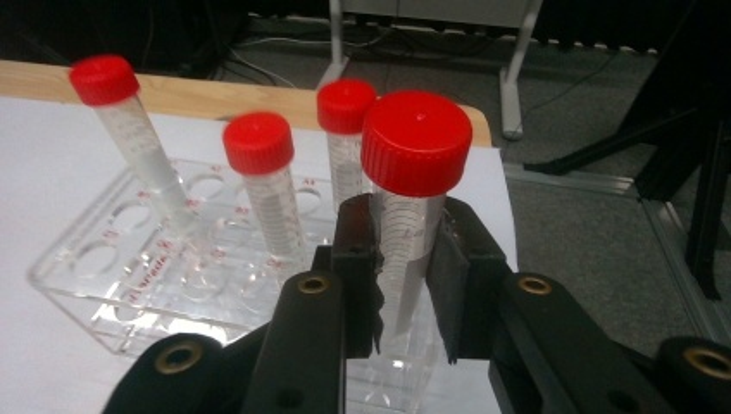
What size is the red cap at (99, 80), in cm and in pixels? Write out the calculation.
Real span ≈ 2.0 cm
Endpoints: (77, 91), (130, 67)
Span in pixels = √((130 - 77)² + (91 - 67)²) = 58 px
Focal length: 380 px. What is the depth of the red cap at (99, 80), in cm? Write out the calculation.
Depth = focal length × real span / span in pixels = 380 × 2.0 / 58 = 13.1 cm
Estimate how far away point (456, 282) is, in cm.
7.6
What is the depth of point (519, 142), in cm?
133.9
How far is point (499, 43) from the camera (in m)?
1.862
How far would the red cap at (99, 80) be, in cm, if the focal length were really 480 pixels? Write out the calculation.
Depth = focal length × real span / span in pixels = 480 × 2.0 / 58 = 16.6 cm
